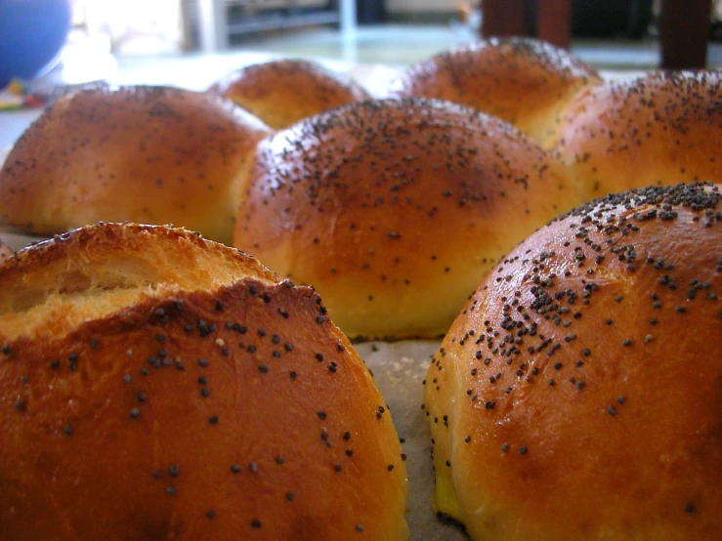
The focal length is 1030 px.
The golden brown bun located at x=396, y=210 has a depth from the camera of 26 cm.
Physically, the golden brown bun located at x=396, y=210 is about 9 cm in length.
